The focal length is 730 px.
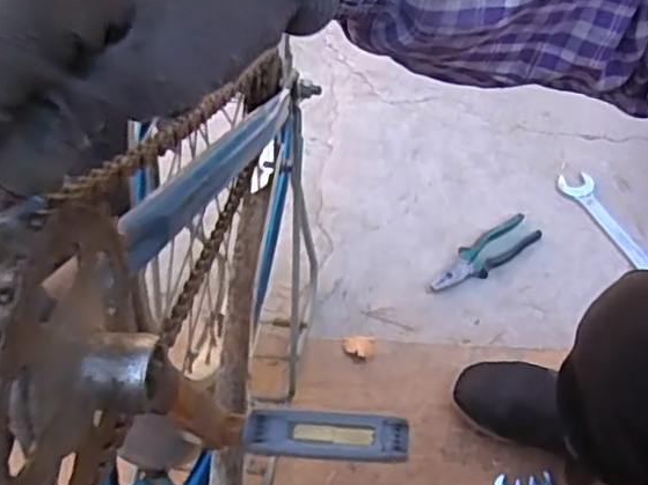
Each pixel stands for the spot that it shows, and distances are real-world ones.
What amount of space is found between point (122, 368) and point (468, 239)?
33.21 inches

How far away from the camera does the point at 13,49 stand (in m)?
0.196

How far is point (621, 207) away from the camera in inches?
41.90

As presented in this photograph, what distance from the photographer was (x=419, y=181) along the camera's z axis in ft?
3.605

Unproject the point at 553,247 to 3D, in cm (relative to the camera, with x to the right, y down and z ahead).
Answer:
(34.2, 0.7, 103.7)

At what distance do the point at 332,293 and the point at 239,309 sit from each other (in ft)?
1.355

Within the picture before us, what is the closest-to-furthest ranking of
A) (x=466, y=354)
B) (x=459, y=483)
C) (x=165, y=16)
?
(x=165, y=16), (x=459, y=483), (x=466, y=354)

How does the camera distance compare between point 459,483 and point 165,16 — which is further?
point 459,483

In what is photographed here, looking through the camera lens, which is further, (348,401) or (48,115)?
(348,401)

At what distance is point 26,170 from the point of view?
0.227m

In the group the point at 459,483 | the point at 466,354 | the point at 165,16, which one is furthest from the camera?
the point at 466,354

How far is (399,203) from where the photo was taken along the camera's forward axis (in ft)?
3.566

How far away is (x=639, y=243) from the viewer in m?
1.041

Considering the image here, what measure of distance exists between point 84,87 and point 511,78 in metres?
0.170

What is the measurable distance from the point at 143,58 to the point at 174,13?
0.016 metres

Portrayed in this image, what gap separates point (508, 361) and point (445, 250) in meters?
0.224

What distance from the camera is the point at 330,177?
1.122 m

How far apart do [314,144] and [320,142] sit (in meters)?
0.012

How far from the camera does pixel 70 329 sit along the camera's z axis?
281 millimetres

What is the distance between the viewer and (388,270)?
1036mm

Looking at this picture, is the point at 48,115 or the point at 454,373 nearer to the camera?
the point at 48,115

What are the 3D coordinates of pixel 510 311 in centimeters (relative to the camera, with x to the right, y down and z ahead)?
(26.2, 9.6, 98.5)

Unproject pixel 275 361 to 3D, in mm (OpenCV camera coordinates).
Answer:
(-52, 143, 909)
